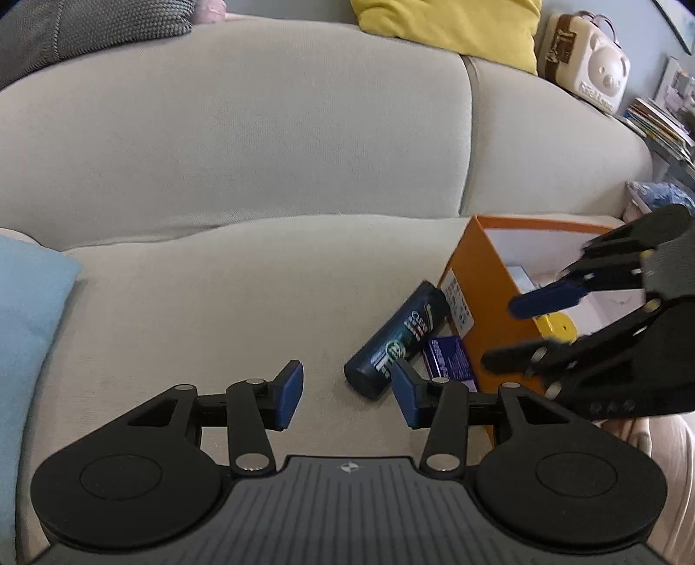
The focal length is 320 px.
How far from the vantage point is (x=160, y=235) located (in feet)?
1.263

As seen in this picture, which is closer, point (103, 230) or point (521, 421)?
point (521, 421)

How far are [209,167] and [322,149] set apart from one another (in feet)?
0.492

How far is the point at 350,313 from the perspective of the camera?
32.9cm

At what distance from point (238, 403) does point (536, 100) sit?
0.631 meters

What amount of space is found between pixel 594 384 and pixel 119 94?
52.2 centimetres

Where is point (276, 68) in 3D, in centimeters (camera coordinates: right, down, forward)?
(-8.9, -27.3, 32.2)

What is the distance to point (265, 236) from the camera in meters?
0.391

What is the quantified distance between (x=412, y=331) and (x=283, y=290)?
14.1 cm

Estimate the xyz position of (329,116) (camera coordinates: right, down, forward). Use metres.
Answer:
(-0.026, -0.227, 0.378)

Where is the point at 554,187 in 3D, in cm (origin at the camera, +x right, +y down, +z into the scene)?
(41.4, -21.3, 53.9)

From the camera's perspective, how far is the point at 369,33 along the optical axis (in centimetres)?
34.2

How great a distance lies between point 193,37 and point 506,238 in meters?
0.425

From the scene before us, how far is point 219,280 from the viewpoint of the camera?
336 millimetres

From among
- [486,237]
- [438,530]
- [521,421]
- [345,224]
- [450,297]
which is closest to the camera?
[438,530]

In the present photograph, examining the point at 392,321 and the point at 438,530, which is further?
the point at 392,321

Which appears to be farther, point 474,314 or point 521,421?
point 474,314

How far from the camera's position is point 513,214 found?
0.548 meters

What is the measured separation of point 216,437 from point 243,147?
12.97 inches

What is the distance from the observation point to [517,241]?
30.5 cm

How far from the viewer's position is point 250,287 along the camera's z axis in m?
0.335

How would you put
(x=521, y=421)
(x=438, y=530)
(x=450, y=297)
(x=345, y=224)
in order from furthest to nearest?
(x=345, y=224), (x=450, y=297), (x=521, y=421), (x=438, y=530)

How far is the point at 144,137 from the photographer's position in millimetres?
310
